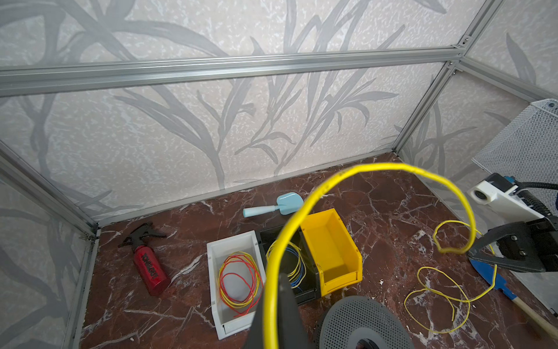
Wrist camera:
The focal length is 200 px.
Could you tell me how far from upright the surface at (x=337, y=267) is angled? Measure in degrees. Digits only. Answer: 90
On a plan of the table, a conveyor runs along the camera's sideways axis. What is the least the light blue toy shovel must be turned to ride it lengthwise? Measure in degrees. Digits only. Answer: 22
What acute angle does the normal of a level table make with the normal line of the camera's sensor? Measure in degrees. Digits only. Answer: 42
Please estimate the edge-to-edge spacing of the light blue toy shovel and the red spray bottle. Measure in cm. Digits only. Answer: 22.0
